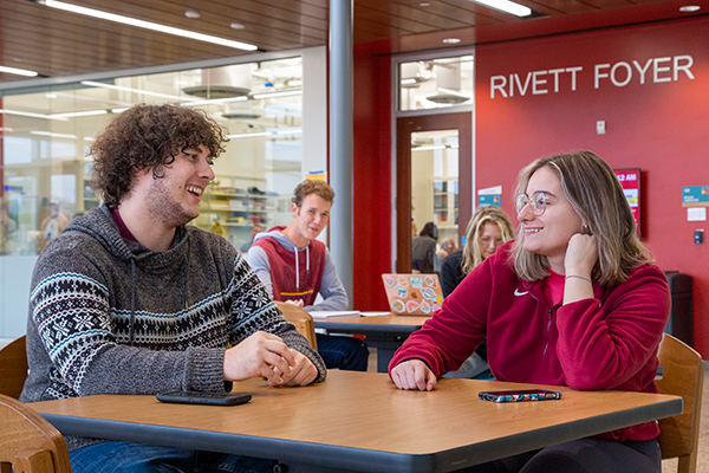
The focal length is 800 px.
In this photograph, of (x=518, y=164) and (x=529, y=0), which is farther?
(x=518, y=164)

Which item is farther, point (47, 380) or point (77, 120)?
point (77, 120)

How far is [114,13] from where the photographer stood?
690 centimetres

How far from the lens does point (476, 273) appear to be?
223 cm

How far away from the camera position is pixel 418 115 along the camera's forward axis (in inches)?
344

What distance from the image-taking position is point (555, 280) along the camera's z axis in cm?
215

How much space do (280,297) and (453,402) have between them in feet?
9.93

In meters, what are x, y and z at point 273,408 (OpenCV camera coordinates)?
(-0.16, 0.34, 1.58)

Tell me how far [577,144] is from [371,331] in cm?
462

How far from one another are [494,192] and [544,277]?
624 cm

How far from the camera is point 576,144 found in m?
7.78

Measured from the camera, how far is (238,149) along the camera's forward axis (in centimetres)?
873

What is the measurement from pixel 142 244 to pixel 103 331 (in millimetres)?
336

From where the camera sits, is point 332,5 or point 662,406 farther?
point 332,5

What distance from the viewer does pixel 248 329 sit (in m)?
2.18

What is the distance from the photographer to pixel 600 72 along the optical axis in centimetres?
765

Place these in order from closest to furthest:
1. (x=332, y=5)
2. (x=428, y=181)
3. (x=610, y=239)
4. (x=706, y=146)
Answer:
(x=610, y=239)
(x=332, y=5)
(x=706, y=146)
(x=428, y=181)

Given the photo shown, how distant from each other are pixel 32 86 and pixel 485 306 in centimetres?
924

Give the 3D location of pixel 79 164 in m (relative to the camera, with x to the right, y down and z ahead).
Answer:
(-3.37, -0.88, 9.83)

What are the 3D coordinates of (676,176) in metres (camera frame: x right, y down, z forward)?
(2.95, -0.55, 7.35)

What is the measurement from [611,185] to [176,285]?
1172 millimetres

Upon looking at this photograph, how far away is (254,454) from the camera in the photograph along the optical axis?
1271mm

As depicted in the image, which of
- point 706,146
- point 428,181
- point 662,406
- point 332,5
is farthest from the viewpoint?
point 428,181
